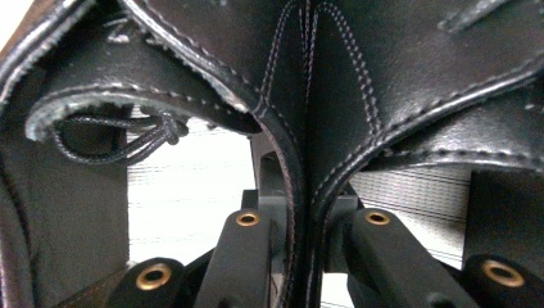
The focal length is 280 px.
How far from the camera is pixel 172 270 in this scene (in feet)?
0.19

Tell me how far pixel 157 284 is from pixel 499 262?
2.78 inches

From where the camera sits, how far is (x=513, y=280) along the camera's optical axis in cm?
5.5

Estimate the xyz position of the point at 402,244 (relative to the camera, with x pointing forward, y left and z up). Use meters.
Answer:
(0.063, -0.030, -0.021)

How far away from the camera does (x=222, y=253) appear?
61mm

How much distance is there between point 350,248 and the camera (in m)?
0.07

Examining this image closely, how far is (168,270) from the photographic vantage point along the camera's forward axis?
0.192 feet

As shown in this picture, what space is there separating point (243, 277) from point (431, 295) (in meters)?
0.03

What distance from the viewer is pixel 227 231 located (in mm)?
69

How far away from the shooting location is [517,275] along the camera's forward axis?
0.182ft

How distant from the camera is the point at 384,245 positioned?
0.207 feet

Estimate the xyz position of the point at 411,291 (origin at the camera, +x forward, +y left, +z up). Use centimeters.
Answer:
(5.0, -2.5, -2.5)

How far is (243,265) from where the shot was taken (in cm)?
5.8

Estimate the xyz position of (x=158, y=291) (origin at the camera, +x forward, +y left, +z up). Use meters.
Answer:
(0.052, 0.021, -0.026)
